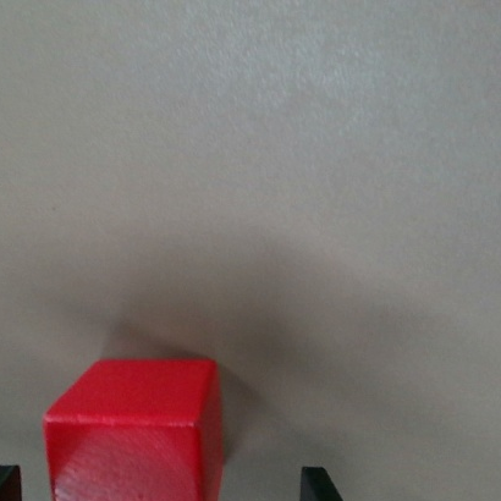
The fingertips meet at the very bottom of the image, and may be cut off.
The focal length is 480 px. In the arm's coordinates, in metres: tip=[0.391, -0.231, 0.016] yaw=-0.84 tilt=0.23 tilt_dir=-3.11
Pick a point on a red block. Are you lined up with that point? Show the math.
Red block: at (136, 469)
Where the gripper would land: (162, 477)
Gap right in the picture: about -0.001 m
Gap up in the picture: about 0.021 m
Picture right, in the arm's axes = (cos(yaw), sin(yaw)) = (cos(-0.84), sin(-0.84)) = (0.667, -0.745)
Picture up, in the arm's axes = (-sin(yaw), cos(yaw)) = (0.745, 0.667)
Move = gap right * picture right + gap up * picture up = -0.001 * (0.667, -0.745) + 0.021 * (0.745, 0.667) = (0.015, 0.015) m
Goal = tip + move = (0.391, -0.231) + (0.015, 0.015) = (0.406, -0.216) m
Distance to move = sqrt(0.015^2 + 0.015^2) = 0.021 m
Lined up (within 0.02 m)? 0.021 >= 0.02, so no
